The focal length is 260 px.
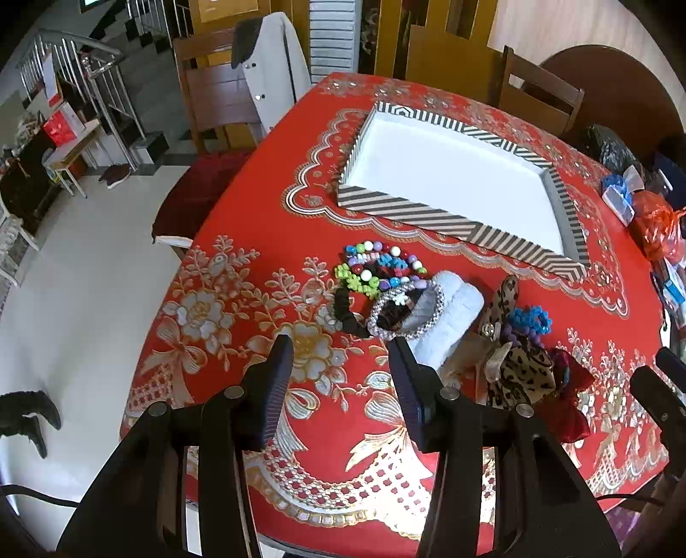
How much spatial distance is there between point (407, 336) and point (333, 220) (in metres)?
0.149

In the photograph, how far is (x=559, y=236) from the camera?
0.281 meters

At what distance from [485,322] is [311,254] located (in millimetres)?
176

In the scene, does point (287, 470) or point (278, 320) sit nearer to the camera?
point (287, 470)

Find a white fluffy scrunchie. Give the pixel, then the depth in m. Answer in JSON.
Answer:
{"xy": [450, 319], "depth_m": 0.185}

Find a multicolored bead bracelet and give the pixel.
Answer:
(378, 269)

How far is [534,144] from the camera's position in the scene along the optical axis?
1.362ft

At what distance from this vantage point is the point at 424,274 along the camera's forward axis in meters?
0.246

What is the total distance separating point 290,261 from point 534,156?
0.433 m

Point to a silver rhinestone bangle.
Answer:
(404, 310)

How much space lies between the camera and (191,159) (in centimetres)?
151.8

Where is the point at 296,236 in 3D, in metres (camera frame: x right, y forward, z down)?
(-0.044, 0.264, -0.045)

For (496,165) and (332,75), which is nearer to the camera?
(496,165)

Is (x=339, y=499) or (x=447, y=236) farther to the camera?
(x=447, y=236)

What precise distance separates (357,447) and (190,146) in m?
2.169

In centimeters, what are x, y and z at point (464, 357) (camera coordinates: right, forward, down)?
(10.9, 20.6, 6.7)

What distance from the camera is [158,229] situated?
0.668 metres

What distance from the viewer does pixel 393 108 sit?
353mm

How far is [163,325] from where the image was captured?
0.214 meters

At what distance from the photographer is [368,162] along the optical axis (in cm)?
32.0
